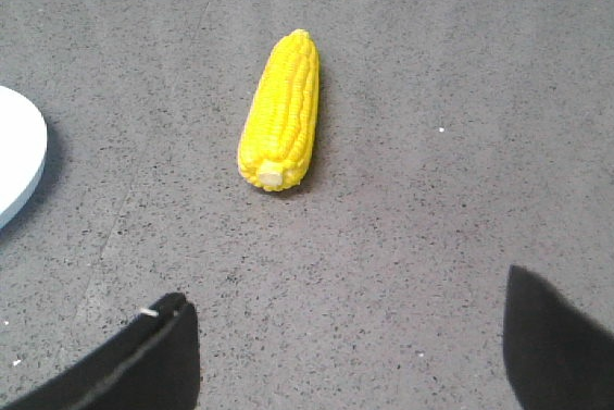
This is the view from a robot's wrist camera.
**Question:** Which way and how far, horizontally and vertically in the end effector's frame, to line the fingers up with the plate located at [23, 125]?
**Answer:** left: 24.1cm, down: 3.0cm

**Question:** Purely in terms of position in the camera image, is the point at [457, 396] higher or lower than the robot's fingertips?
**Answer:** lower

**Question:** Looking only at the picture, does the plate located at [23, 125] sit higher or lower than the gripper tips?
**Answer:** higher

